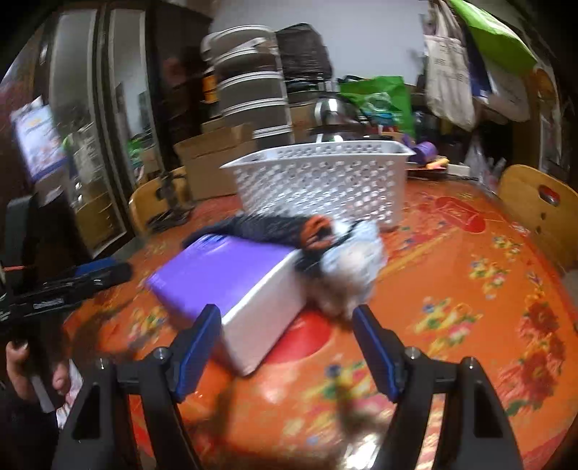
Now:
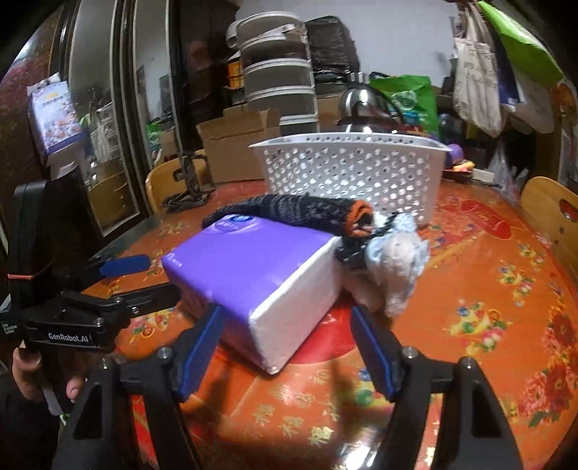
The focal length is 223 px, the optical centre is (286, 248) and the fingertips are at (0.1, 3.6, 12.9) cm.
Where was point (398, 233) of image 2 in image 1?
[356, 241]
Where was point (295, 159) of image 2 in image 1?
[265, 176]
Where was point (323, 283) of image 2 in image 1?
[287, 292]
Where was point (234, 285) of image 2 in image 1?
[208, 297]
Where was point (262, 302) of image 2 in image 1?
[228, 311]
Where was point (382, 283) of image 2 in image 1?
[339, 289]
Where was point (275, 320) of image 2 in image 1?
[243, 326]
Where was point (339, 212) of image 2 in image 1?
[297, 228]
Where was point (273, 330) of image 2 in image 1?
[242, 335]
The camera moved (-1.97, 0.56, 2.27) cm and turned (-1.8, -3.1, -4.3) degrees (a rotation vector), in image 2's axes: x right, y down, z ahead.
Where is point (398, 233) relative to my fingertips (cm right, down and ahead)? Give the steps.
Match in image 1: (356, 241)
Lens distortion: too large to triangulate
Depth by eye ≈ 15.2 cm
Right of the camera ≈ 8.4 cm
Down from the camera ≈ -1.2 cm
From the fingertips = (right, down, depth) − fingertips = (8.4, -1.2, 15.2) − (0.1, 3.6, 12.9) = (8.3, -4.8, 2.3) cm
If I closed now, would that point be between the fingertips? no
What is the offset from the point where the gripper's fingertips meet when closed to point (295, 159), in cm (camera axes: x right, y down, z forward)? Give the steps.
Match in image 1: (265, 176)
Lens distortion: too large to triangulate
Depth by eye ≈ 30.1 cm
Right of the camera ≈ 1.3 cm
Down from the camera ≈ -12.7 cm
From the fingertips = (right, down, depth) − fingertips = (1.3, -12.7, 30.1) − (0.1, 3.6, 12.9) = (1.2, -16.3, 17.2) cm
If I closed now, would that point be between the fingertips? no
